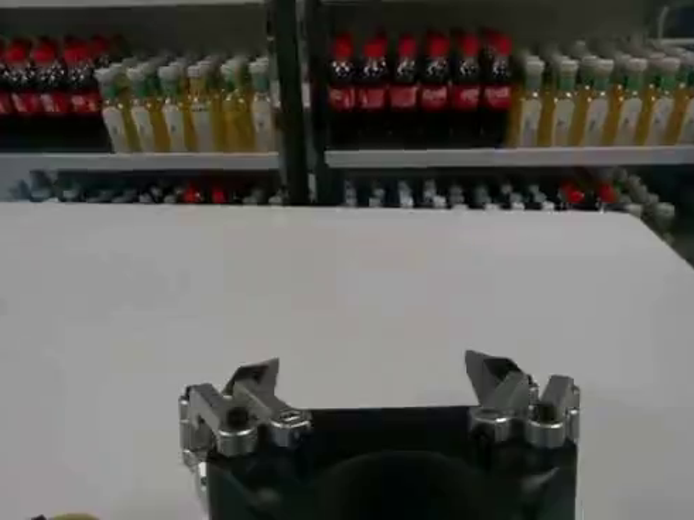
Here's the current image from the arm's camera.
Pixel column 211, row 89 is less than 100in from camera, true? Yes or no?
Yes.
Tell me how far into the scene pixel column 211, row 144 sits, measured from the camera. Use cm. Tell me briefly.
The distance between the lens and pixel column 211, row 144 is 115.8cm.
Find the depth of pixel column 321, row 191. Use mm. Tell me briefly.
Measured from the camera, pixel column 321, row 191 is 1137mm away.
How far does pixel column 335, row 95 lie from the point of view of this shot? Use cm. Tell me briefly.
The camera is separated from pixel column 335, row 95 by 108.5cm.
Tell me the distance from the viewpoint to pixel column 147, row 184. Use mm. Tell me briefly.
The camera sees pixel column 147, row 184 at a depth of 1398mm.
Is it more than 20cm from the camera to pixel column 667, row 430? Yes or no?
Yes.
